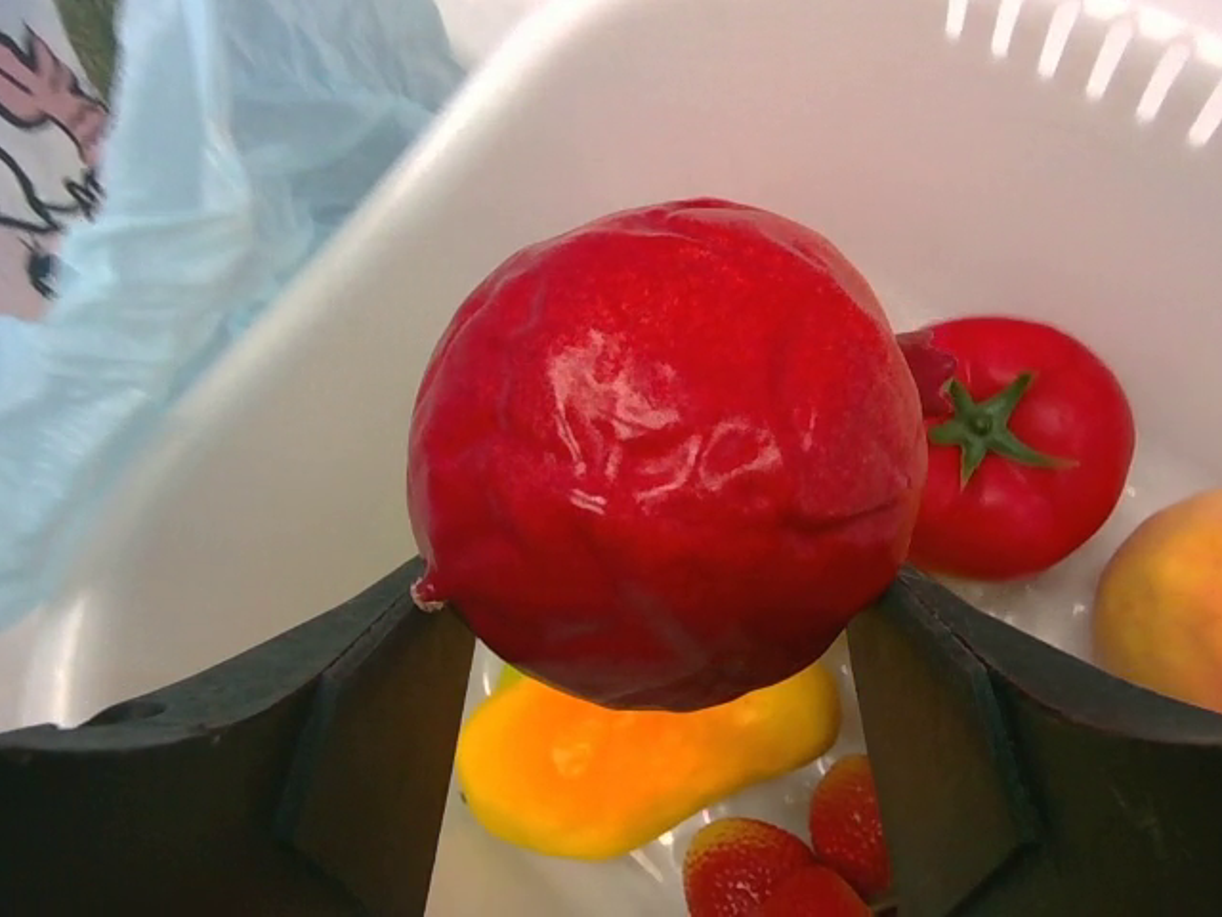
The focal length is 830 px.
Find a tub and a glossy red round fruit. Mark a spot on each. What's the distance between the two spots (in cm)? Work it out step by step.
Tub: at (1211, 213), depth ≈ 18.8 cm
Glossy red round fruit: at (661, 440), depth ≈ 9.4 cm
Offset across the image ≈ 13.6 cm
Depth offset = 18.8 - 9.4 = 9.4 cm
Straight-line distance = sqrt(offset across the image^2 + depth offset^2) = sqrt(13.6^2 + 9.4^2) = 16.5 cm
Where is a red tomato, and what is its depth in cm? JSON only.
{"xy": [1030, 447], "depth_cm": 22.8}
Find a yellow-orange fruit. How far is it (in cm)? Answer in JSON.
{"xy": [640, 767], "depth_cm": 23.2}
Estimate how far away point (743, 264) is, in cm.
10.3
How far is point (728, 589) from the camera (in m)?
0.098
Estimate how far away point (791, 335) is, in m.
0.100
